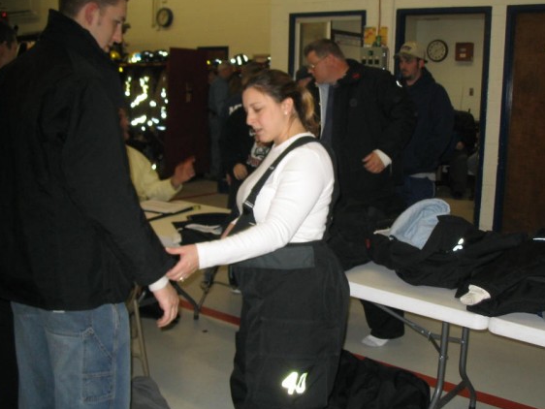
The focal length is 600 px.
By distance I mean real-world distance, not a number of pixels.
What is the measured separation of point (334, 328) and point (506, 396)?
1.52m

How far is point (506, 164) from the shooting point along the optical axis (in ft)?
18.8

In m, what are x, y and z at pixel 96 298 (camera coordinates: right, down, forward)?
(-0.47, 0.25, 1.60)

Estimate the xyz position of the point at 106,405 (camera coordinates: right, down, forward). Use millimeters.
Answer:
(-466, 565, 1692)

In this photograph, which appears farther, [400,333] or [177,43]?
[177,43]

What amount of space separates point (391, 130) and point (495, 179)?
2517 mm

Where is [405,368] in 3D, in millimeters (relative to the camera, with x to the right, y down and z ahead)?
(737, 908, 3286)

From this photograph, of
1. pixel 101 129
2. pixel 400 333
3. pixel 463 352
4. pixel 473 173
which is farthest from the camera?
pixel 473 173

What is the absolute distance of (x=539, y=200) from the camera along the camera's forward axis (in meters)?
5.69

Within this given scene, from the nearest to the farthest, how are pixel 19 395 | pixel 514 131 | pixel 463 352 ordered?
pixel 19 395 < pixel 463 352 < pixel 514 131

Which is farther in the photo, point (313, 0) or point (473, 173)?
point (473, 173)

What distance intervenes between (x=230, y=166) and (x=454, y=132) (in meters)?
2.14

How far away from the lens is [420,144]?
446cm

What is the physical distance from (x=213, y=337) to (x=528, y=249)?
82.4 inches

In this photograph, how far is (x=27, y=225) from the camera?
1.57 metres

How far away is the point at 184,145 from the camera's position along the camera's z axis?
9.43 m

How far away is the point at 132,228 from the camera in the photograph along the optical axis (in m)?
1.55

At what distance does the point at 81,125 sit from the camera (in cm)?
147

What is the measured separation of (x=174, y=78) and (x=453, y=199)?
4497 millimetres

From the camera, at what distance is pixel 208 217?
3.31 m

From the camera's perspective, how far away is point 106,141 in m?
1.50

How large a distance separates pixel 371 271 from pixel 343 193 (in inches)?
43.0

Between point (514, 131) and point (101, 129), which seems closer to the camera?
point (101, 129)
